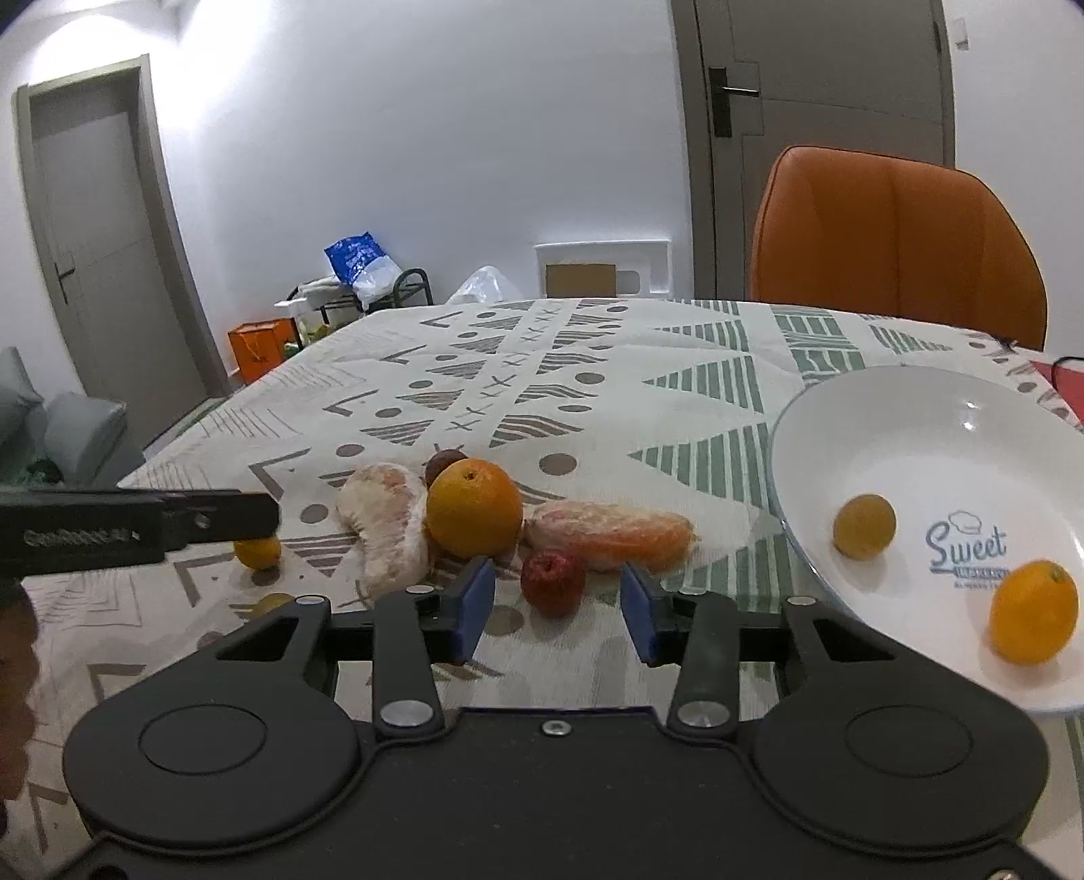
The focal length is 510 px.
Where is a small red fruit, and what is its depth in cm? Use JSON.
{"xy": [553, 581], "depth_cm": 17.6}
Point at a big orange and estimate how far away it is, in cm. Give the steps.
Position in the image: (475, 508)
Edges: (427, 509), (522, 509)
Apparent size = 522 - 427 = 95 px
Real size ≈ 4.0 cm
Depth = focal length × real size / apparent size = 510 × 4.0 / 95 = 21.5 cm
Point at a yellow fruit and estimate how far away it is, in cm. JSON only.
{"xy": [864, 526], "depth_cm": 16.9}
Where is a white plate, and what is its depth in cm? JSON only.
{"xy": [949, 434], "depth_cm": 20.9}
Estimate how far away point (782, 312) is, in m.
0.402
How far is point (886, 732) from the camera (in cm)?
4.5
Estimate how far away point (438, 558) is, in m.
0.212
